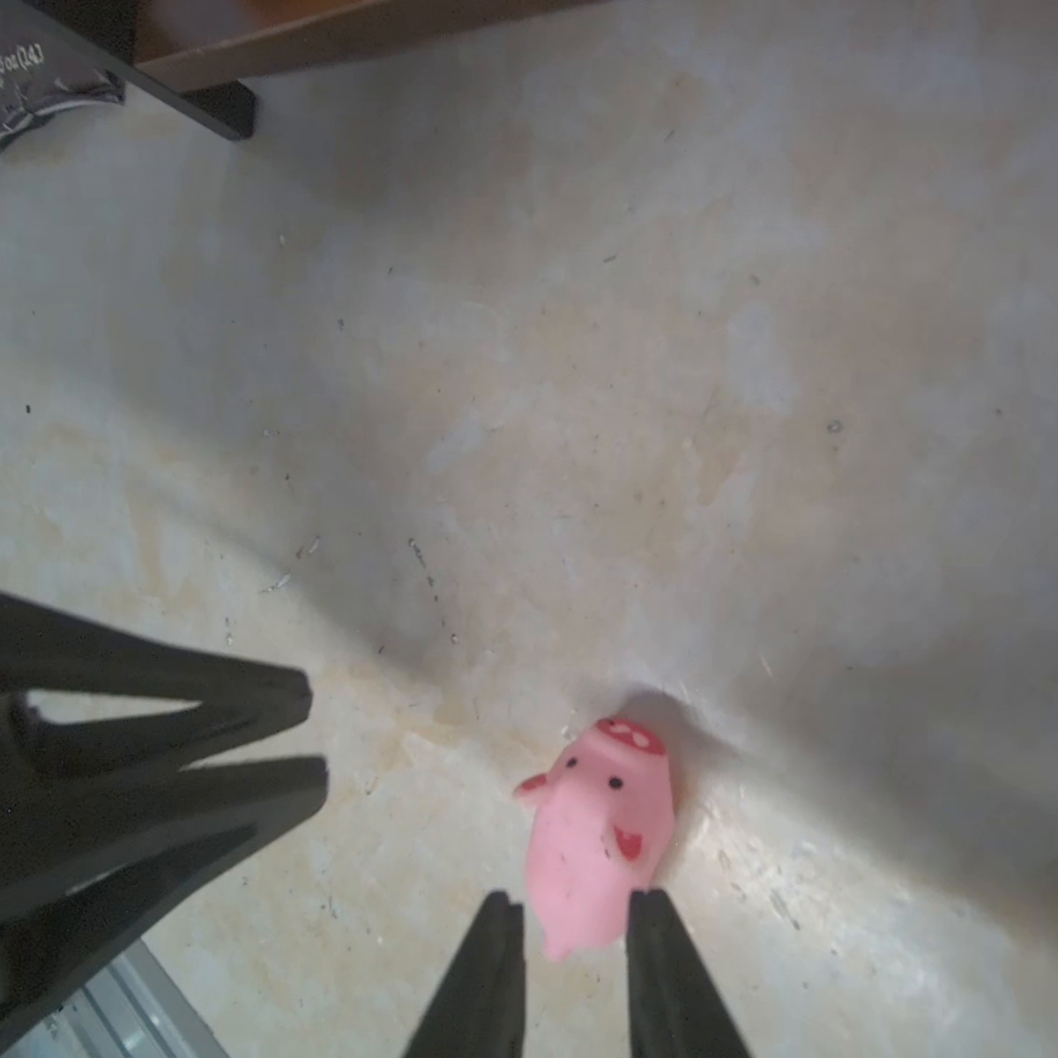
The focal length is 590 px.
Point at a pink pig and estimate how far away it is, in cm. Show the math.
Location: (603, 791)
Endpoints: (529, 845), (673, 827)
Span in pixels = √((673 - 529)² + (845 - 827)²) = 145 px
Actual span ≈ 3.1 cm
Distance = focal length × actual span / span in pixels = 590 × 3.1 / 145 = 12.6 cm
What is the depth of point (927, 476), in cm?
11.3
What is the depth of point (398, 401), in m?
0.187
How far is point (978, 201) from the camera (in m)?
0.108
